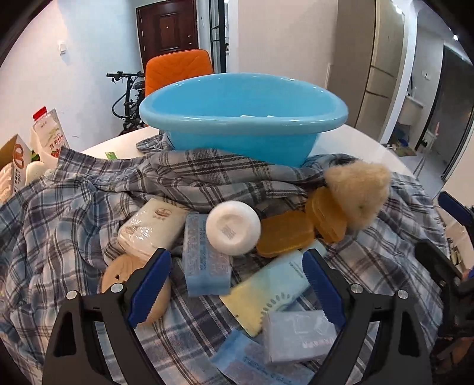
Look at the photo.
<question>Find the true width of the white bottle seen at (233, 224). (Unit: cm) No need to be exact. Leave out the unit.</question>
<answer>4</answer>
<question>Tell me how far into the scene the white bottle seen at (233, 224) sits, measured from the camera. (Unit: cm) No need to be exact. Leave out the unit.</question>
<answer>12</answer>
